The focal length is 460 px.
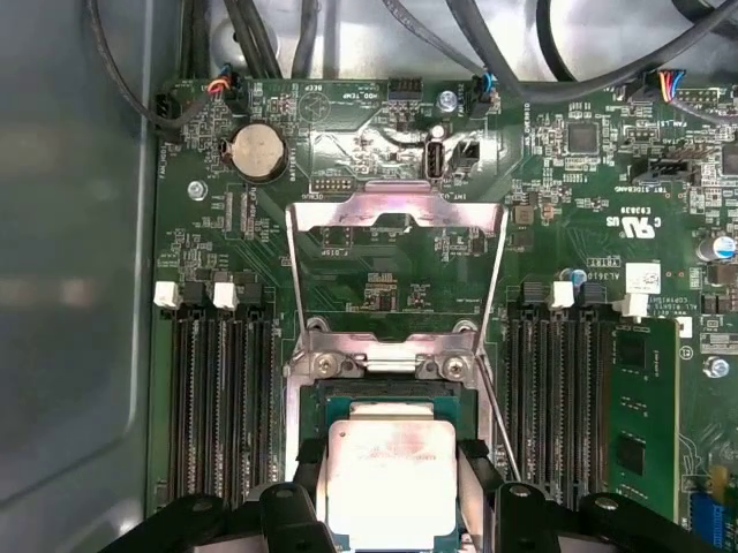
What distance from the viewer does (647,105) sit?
172 millimetres

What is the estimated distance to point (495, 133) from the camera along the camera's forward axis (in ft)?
0.568

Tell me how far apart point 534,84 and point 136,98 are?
5.60 inches

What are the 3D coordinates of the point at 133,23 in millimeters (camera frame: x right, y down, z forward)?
(-82, -91, 160)

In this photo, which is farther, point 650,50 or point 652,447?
point 650,50

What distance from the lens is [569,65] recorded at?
187 millimetres

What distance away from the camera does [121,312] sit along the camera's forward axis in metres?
0.157

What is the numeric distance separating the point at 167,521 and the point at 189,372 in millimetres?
77

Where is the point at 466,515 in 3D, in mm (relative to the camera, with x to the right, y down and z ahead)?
(30, 69, 135)

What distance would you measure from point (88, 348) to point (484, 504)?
0.403 feet

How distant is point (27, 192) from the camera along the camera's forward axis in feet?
0.371

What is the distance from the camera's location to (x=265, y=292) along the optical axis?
172 millimetres

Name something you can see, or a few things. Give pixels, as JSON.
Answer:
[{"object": "cpu cover", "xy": [399, 213]}]

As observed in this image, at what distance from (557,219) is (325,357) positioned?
10.0 cm

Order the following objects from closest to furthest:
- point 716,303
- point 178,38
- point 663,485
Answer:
point 663,485, point 716,303, point 178,38

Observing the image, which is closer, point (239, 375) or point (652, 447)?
point (652, 447)

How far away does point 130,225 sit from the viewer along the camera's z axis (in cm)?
16.2

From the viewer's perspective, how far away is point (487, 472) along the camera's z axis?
127mm
